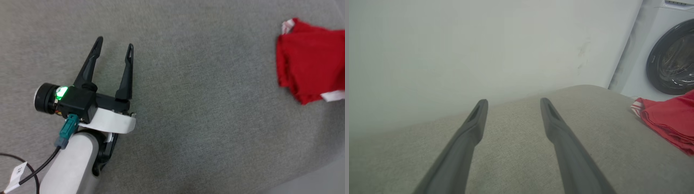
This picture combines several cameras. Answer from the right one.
Along the camera's viewing axis, the pale wall at <483, 49> is 16.4 in out.
Pixel <540, 51> appears at a camera distance of 21.4 in.
The distance from the camera to pixel <381, 35> is 11.0 in.
Seen from the camera, pixel <414, 87> lies at a depth of 14.0 in.
In this image, the depth of pixel <510, 125> is roughly 10.3 in.
Measured from the camera, pixel <414, 174> is 6.3 in away.
